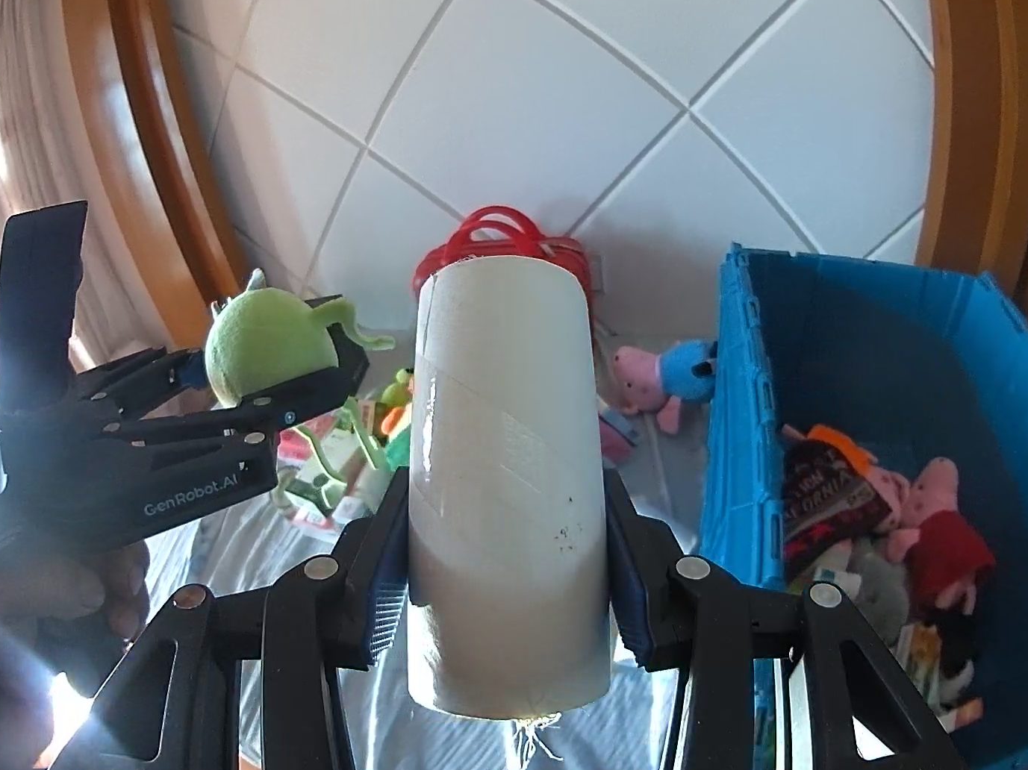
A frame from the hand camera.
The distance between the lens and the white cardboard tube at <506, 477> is 3.7 inches.
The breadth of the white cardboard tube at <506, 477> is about 1.7 inches.
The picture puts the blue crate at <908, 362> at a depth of 18.4 inches.
